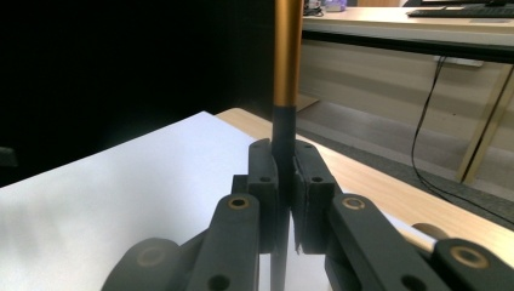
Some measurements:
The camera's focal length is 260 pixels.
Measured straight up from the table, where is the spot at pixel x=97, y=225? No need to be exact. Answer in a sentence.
The spot at pixel x=97, y=225 is 2 in above the table.
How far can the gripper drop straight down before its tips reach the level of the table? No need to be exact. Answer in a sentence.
The tool tip's height over the table is 10 in.
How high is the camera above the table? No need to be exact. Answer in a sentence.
The camera is 13 in above the table.
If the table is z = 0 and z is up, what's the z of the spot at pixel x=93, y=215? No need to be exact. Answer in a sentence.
The spot at pixel x=93, y=215 is 2 in above the table.
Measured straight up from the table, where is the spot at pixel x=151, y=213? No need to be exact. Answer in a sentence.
The spot at pixel x=151, y=213 is 2 in above the table.
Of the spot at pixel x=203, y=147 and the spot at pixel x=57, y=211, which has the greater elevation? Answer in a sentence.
The one that's higher is the spot at pixel x=57, y=211.
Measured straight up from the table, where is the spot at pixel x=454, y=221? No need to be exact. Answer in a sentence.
Measured up from the table, the spot at pixel x=454, y=221 is at 0 in.
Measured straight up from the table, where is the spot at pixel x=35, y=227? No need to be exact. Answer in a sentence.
Relative to the table, the height of the spot at pixel x=35, y=227 is 2 in.
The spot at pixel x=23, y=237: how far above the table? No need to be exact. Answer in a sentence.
Relative to the table, the height of the spot at pixel x=23, y=237 is 2 in.
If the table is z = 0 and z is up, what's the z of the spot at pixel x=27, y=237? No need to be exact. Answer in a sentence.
Relative to the table, the height of the spot at pixel x=27, y=237 is 2 in.
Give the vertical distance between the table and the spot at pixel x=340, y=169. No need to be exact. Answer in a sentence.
Measured up from the table, the spot at pixel x=340, y=169 is at 0 in.
